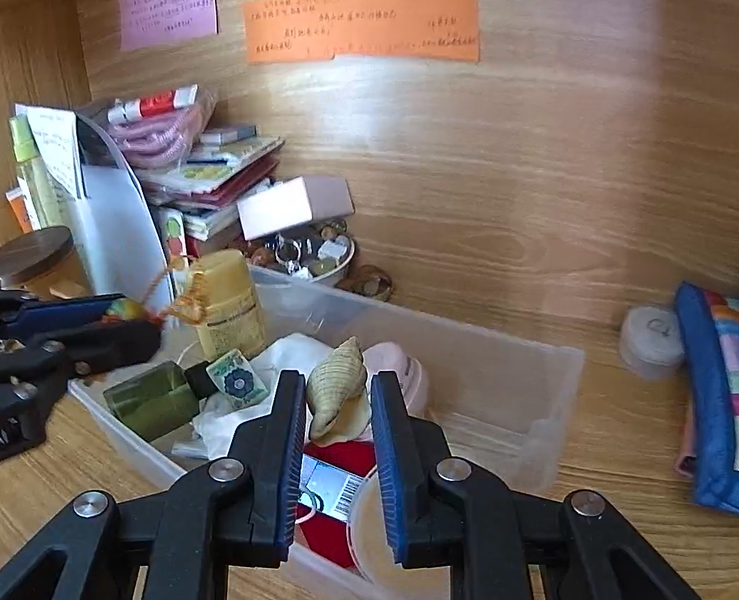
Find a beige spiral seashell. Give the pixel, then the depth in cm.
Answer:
(337, 389), 12.3 cm

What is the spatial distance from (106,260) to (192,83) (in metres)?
0.204

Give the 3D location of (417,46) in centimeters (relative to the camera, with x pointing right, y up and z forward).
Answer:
(4.0, 19.4, 29.8)

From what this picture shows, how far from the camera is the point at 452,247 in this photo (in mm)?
383

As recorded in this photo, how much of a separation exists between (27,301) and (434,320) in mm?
215

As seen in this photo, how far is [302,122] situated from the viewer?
37.3cm

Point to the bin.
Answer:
(526, 375)

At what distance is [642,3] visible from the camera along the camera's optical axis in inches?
8.32

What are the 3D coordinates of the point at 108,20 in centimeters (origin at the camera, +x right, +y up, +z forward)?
(-29.8, 32.5, 36.9)

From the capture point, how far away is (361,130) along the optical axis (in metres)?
0.356

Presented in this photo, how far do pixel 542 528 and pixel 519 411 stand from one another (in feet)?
0.677

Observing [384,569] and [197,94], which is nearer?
[384,569]

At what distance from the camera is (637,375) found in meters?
0.306

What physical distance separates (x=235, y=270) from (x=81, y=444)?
0.595 ft

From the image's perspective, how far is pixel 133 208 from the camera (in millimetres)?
327

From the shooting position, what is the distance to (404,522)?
7.2 centimetres

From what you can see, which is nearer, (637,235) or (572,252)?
(637,235)

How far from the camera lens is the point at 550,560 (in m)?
0.067

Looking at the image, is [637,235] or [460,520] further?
[637,235]
